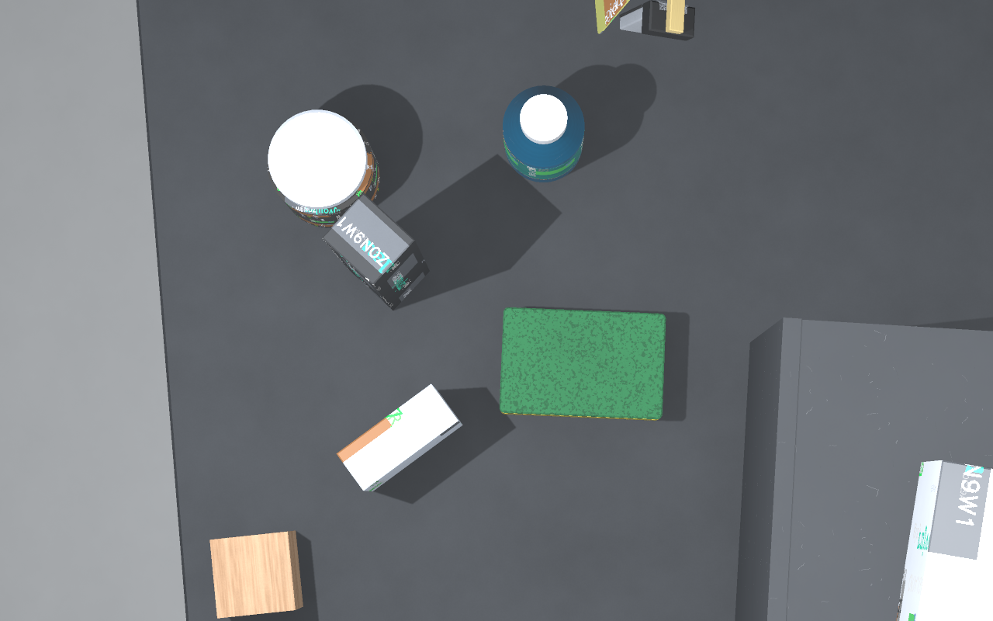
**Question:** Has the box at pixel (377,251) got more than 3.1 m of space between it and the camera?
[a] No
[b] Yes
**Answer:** a

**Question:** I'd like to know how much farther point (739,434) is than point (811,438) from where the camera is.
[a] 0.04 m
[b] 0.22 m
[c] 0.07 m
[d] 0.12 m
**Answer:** b

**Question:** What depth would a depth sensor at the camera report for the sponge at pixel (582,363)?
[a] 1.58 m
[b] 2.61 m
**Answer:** a

